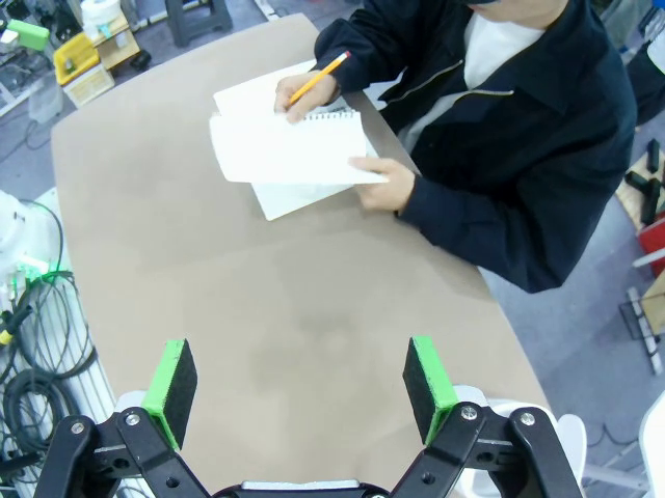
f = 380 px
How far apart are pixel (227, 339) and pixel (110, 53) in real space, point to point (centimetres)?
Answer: 181.1 centimetres.
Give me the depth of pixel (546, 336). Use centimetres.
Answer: 142.5 centimetres.
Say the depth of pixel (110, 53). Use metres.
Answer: 1.490 metres.
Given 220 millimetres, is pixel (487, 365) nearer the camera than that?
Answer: No.
